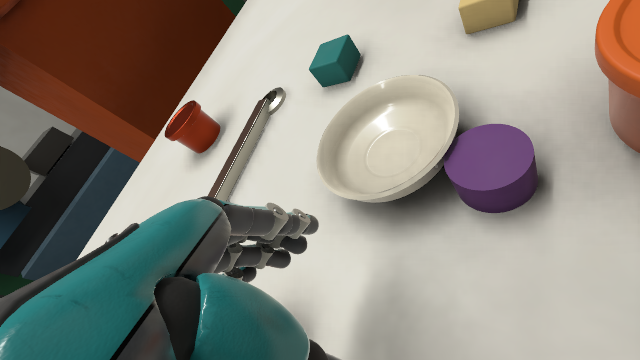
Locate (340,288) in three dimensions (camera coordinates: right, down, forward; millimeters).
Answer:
(13, 69, 188)

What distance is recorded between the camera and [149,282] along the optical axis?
5.0 cm

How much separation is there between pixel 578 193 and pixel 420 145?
86 mm

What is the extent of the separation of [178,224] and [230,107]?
41.4 centimetres

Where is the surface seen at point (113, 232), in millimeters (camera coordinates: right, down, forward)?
(-328, 83, 468)

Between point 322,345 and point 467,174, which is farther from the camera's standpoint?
point 322,345

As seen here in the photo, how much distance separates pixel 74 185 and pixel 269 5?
1968mm

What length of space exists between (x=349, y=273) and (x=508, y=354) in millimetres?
90

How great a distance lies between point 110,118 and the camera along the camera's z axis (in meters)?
0.924

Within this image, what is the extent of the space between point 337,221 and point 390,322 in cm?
7.8

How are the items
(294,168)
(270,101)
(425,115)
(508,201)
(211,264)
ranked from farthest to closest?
(270,101), (294,168), (425,115), (508,201), (211,264)

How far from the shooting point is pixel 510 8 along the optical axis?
0.681 feet

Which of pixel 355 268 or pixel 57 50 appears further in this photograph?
pixel 57 50

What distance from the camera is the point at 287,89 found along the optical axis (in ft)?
1.213

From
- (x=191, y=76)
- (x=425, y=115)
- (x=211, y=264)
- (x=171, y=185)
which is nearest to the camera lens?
(x=211, y=264)

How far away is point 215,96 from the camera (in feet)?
1.688

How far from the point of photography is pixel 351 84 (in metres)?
0.295

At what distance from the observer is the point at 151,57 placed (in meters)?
0.949

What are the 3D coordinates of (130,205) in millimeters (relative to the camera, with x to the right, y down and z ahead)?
(-312, 42, 486)

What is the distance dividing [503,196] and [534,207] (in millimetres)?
20

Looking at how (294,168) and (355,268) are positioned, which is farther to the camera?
(294,168)

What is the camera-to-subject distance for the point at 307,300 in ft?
0.648

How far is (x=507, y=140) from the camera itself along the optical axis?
0.146 m
